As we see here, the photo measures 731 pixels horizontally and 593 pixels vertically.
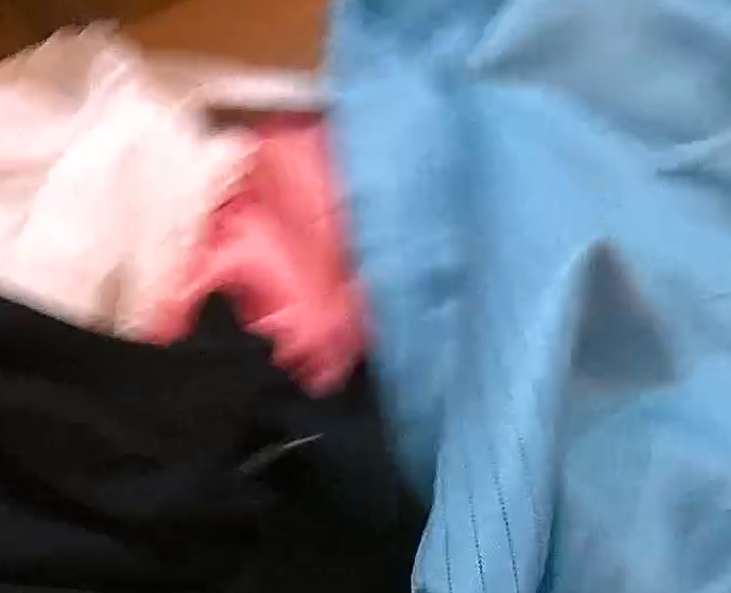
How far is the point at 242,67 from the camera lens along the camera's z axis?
0.41 meters

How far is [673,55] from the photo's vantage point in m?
0.27

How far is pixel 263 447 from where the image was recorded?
0.18 metres

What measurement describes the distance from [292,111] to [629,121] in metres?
0.15

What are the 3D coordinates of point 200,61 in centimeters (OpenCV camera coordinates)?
(-11.5, -16.2, 42.4)

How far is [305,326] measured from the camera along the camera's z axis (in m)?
0.20

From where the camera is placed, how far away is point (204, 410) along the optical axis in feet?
0.58

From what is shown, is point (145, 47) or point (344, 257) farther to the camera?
point (145, 47)

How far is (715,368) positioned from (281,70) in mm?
305

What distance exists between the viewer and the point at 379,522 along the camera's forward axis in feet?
0.56

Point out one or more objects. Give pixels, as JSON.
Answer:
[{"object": "blue garment", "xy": [588, 227]}]

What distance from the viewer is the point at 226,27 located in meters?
0.44

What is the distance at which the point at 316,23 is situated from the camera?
415 mm

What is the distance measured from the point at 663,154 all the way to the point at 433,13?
150 millimetres

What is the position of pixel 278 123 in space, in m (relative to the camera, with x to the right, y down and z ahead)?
(-0.041, -0.078, 0.293)

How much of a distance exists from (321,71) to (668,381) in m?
0.28
